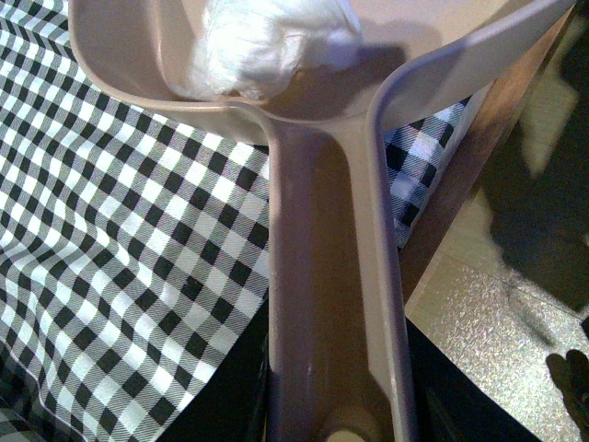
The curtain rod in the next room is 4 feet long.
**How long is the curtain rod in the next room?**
The curtain rod in the next room is 4 feet long.

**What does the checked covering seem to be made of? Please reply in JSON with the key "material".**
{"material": "fabric"}

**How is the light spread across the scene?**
Uneven, with dark shadows on the right

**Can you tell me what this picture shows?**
A smooth beige gripper holds something white and crumpled above a black and white checked cloth, with a wooden edge and a speckled floor alongside.

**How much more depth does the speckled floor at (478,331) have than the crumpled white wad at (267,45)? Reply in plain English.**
Close to 46.6 cm.

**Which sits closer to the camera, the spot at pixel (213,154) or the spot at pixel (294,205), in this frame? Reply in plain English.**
The spot at pixel (294,205) sits closer.

